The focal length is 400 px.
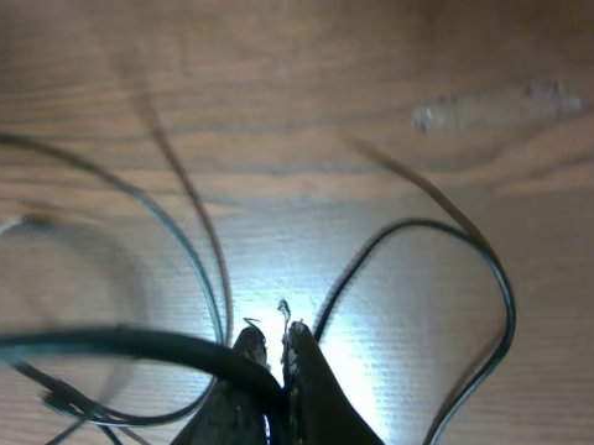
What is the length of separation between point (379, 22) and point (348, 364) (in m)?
0.202

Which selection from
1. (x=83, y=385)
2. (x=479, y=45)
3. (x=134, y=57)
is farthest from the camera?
(x=83, y=385)

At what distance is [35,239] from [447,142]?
0.278 metres

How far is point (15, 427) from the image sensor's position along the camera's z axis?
30.6 centimetres

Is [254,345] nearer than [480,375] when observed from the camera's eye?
Yes

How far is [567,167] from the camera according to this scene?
0.220 metres

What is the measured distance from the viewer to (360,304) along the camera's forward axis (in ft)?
0.817

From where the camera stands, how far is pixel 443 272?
23.9cm

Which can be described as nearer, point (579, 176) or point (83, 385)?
point (579, 176)

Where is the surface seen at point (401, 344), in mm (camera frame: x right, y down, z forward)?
(63, 75, 250)

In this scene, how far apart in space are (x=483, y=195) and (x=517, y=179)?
1.9 cm

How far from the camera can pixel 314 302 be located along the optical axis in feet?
0.829

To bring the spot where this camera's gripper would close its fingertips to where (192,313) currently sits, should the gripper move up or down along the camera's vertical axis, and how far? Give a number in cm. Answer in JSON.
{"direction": "down", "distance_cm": 2.7}

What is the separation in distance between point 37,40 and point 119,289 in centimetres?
17.2

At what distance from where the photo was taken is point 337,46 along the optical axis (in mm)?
223

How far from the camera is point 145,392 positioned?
28.3cm

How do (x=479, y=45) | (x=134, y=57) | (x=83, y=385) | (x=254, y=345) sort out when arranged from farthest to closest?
(x=83, y=385) > (x=134, y=57) > (x=479, y=45) > (x=254, y=345)

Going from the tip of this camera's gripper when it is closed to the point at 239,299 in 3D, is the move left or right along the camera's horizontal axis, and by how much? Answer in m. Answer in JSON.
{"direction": "left", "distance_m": 0.031}

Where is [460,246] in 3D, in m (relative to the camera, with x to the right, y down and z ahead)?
(0.093, 0.014, 0.235)

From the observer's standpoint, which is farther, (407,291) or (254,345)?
(407,291)

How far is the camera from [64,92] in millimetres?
249

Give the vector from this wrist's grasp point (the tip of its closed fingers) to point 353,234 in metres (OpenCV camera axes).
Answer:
(0.040, -0.027, 0.147)

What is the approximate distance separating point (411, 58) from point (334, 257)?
11.9 cm

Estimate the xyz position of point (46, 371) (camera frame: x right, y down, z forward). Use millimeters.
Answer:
(-191, 114, 292)

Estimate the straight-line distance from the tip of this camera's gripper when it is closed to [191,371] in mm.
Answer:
205

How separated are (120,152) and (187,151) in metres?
0.046

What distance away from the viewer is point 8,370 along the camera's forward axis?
297 mm
